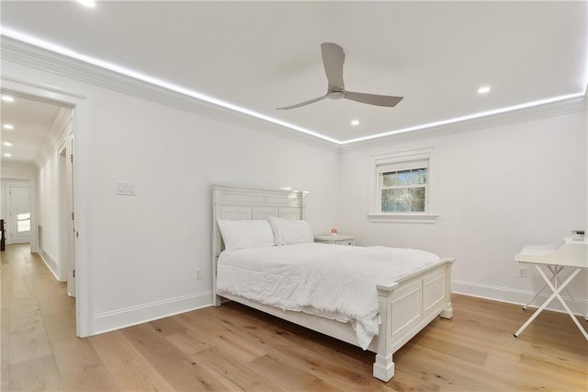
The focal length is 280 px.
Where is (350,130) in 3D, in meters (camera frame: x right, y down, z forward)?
(0.93, -1.08, 4.64)

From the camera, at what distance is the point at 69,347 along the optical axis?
2.34 m

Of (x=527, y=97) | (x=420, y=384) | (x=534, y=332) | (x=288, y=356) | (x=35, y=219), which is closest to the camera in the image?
(x=420, y=384)

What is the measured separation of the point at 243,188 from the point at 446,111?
9.44 ft

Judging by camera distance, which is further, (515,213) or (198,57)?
(515,213)

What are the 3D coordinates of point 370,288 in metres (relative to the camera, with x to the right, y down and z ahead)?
(0.55, 0.66, 2.02)

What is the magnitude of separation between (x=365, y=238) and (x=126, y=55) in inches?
170

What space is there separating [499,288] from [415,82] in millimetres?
2888

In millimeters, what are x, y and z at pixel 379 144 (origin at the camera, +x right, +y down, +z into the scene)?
(1513, -898, 4965)

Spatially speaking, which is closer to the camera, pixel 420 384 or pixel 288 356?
pixel 420 384

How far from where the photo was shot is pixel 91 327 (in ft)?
8.37

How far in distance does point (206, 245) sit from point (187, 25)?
2.34 metres

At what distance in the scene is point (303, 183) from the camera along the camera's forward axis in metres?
4.86

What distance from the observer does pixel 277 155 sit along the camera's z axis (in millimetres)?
4414

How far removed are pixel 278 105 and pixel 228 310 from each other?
258cm

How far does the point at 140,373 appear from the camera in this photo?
1.98 m

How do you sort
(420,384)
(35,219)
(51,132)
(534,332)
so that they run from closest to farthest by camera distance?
(420,384), (534,332), (51,132), (35,219)

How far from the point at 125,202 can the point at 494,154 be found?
4.55m

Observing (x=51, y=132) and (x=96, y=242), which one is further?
(x=51, y=132)

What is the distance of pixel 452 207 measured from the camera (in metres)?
4.13

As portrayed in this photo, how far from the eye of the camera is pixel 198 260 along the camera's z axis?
3.38 meters

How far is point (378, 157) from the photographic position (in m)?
4.96

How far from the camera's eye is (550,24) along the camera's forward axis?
77.8 inches
